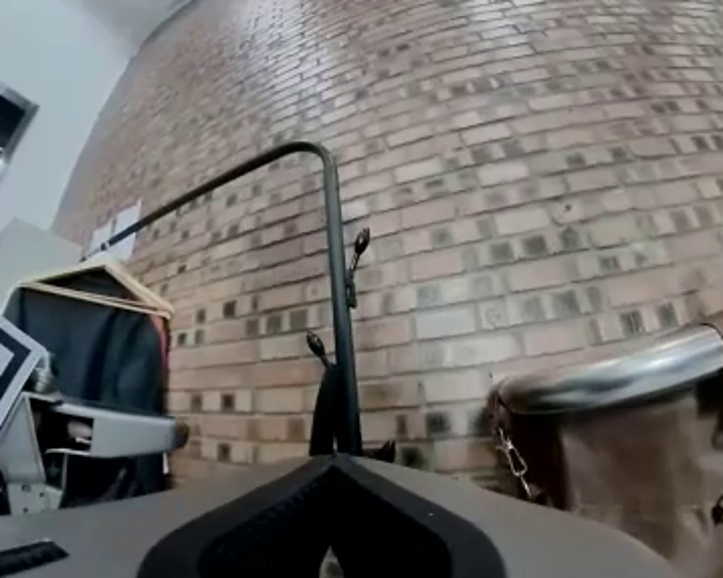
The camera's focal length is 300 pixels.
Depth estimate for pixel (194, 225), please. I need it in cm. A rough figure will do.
97 cm

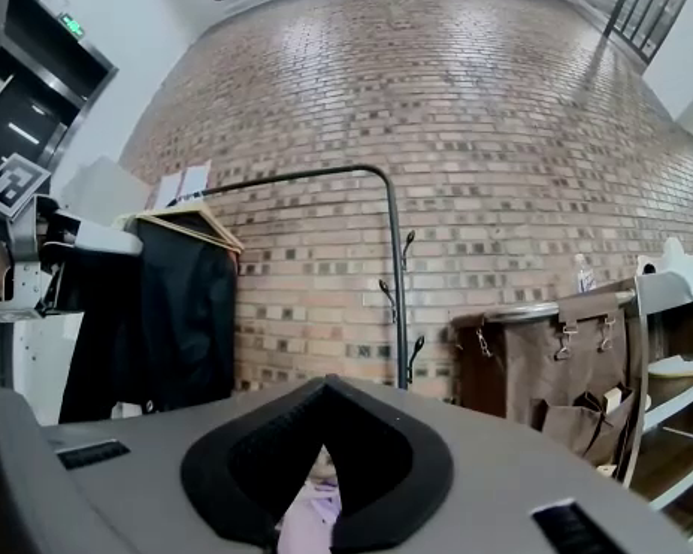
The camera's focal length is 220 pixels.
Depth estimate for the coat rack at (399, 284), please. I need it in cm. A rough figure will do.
61 cm

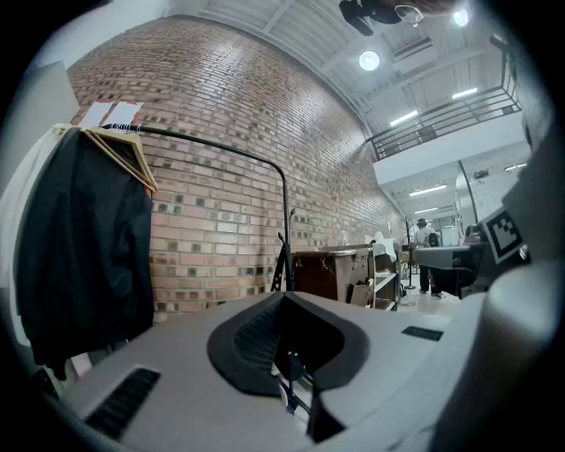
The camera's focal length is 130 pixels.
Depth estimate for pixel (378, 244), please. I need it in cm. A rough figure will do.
84 cm

